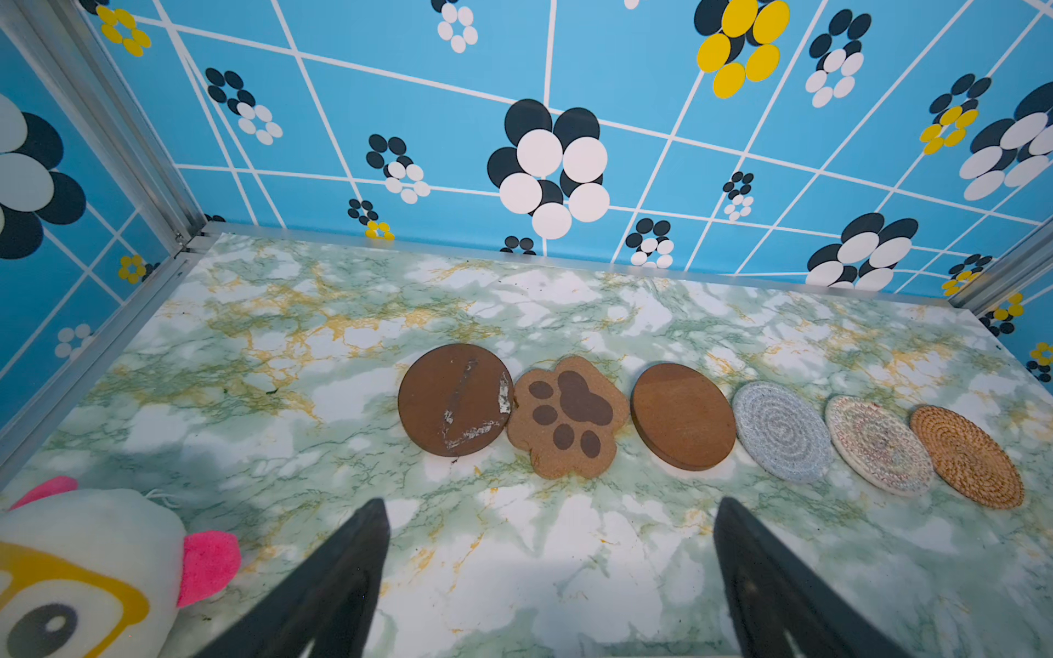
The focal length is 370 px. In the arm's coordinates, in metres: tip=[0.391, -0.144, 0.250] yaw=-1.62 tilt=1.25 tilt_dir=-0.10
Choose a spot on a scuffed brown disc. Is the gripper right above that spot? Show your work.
Scuffed brown disc: at (455, 391)
Spot straight below the gripper: (487, 630)
Error right in the picture ≈ -0.051 m
Error up in the picture ≈ 0.173 m
Picture right, in the arm's axes = (cos(yaw), sin(yaw)) = (cos(-1.62), sin(-1.62)) = (-0.049, -0.999)
Picture up, in the arm's axes = (-sin(yaw), cos(yaw)) = (0.999, -0.049)
Move = error right × picture right + error up × picture up = -0.051 × (-0.049, -0.999) + 0.173 × (0.999, -0.049) = (0.175, 0.042) m
New position = tip + move = (0.391, -0.144) + (0.175, 0.042) = (0.566, -0.102) m
Distance to move = √(0.175² + 0.042²) = 0.180 m
Lined up (within 0.02 m)? 0.180 ≥ 0.02, so no
